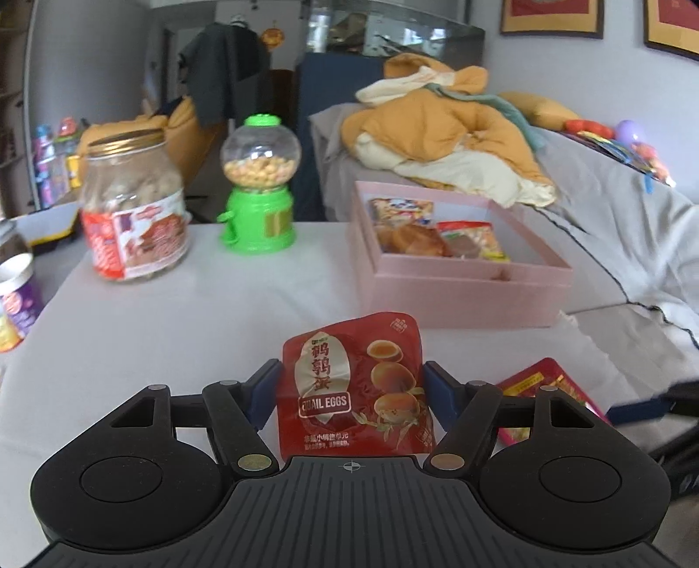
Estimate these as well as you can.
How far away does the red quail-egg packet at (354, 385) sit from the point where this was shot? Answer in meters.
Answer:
approx. 0.130 meters
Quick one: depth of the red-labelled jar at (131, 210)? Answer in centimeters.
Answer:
approx. 24.2 centimeters
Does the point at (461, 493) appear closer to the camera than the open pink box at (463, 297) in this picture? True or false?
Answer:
true
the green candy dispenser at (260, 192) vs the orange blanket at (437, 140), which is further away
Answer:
the orange blanket
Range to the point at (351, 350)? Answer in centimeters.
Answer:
approx. 14.4 centimeters
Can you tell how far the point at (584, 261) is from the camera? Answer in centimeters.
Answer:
approx. 64.8 centimeters
